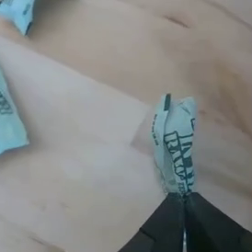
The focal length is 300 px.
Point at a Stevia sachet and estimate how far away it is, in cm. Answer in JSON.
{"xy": [175, 156], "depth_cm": 12.0}
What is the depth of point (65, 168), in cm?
12.5
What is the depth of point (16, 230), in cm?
11.9
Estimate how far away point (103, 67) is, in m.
0.137
